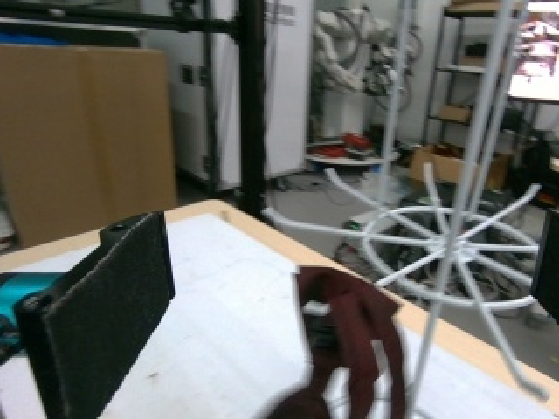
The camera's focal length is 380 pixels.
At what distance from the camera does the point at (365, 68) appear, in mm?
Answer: Approximately 3227 millimetres
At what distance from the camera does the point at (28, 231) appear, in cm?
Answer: Approximately 185.5 centimetres
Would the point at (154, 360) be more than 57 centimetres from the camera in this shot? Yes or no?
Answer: No
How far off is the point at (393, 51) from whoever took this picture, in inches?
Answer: Approximately 125.2 inches
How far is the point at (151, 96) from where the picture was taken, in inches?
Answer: Approximately 79.2 inches
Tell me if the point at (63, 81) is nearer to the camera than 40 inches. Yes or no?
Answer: No
